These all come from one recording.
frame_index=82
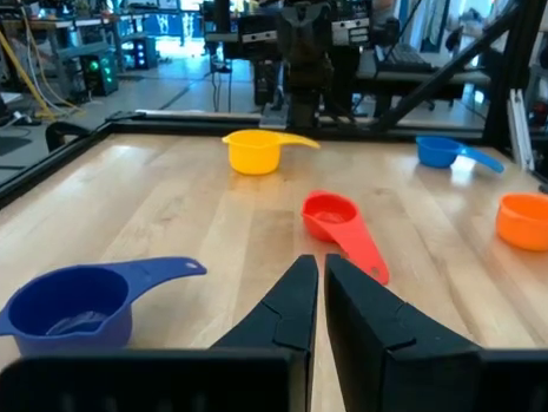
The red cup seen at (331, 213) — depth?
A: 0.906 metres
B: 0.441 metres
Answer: B
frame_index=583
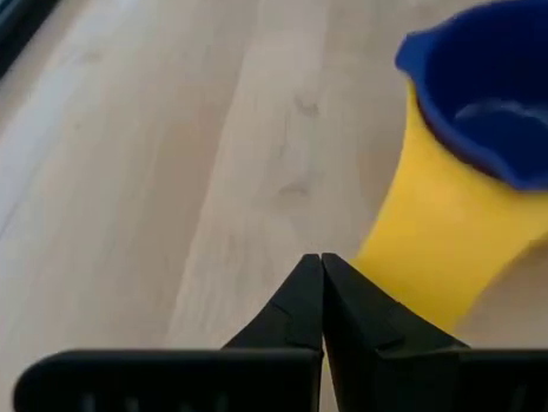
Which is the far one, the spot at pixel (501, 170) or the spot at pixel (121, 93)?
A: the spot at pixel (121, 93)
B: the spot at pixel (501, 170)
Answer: A
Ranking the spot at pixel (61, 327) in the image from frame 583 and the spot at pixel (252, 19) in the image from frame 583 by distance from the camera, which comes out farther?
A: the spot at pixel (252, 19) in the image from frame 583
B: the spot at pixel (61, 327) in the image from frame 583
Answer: A
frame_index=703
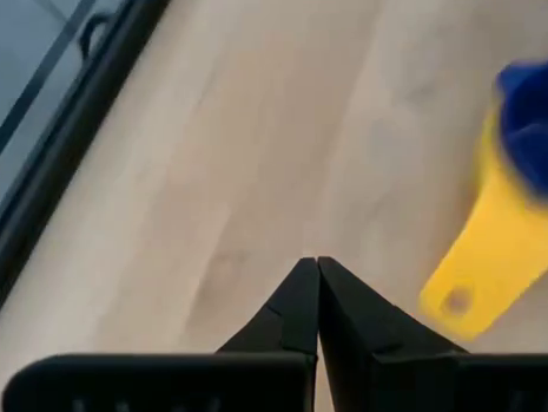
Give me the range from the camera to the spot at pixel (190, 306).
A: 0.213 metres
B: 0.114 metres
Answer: A
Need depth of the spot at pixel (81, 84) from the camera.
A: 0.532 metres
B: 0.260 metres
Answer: B
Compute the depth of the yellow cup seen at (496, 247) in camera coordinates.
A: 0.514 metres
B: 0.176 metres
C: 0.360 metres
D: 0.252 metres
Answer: B
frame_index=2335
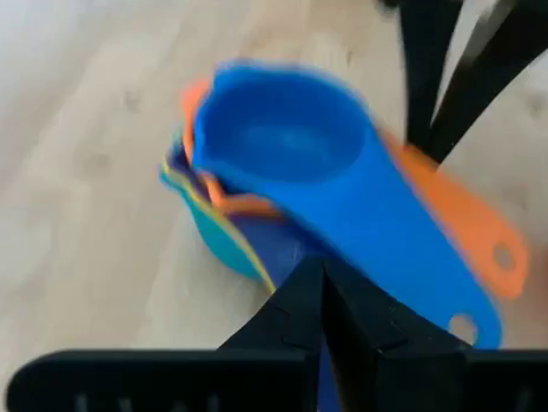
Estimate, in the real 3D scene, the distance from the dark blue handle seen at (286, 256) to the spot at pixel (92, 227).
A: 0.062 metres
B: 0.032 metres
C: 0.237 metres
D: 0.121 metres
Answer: D
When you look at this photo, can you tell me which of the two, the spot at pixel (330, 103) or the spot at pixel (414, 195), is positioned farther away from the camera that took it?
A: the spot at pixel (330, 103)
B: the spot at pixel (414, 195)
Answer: A
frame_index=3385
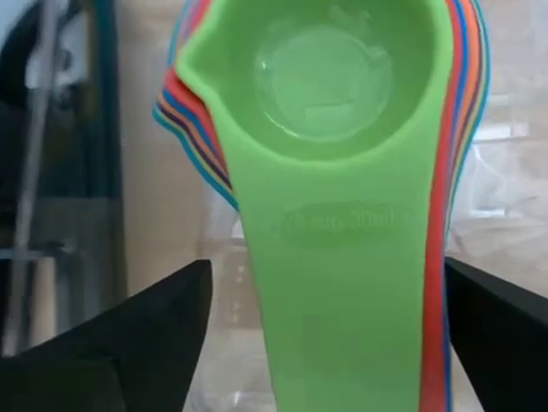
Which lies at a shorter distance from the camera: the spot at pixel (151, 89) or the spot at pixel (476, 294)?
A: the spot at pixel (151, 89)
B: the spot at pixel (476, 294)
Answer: B
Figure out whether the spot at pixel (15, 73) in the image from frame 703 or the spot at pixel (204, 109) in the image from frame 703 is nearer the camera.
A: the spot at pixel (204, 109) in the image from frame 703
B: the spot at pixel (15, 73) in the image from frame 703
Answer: A
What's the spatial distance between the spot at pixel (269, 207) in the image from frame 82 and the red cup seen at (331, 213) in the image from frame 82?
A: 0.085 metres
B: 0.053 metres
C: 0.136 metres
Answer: A
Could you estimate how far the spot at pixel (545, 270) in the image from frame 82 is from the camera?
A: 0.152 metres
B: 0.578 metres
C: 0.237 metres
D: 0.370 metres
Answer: D
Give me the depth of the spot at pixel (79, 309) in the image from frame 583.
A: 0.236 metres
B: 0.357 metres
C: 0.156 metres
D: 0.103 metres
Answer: C
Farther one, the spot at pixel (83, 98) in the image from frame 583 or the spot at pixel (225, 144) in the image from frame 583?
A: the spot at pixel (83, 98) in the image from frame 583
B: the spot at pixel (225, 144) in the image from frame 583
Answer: A
